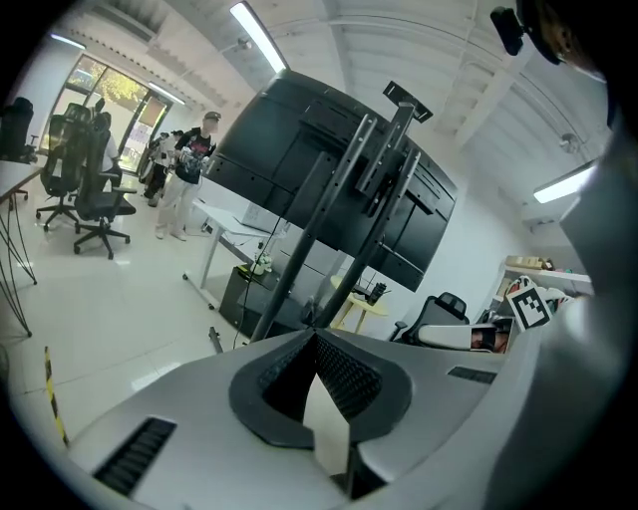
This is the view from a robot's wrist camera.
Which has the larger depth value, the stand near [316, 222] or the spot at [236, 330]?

The spot at [236, 330] is further away.

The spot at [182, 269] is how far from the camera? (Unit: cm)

134.6 centimetres from the camera.

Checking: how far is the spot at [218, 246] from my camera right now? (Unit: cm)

I'd estimate 235.4 centimetres.

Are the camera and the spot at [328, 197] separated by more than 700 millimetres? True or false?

false

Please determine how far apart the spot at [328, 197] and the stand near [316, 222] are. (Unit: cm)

The distance is about 8.8 centimetres.

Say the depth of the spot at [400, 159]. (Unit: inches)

The depth is 20.0 inches.

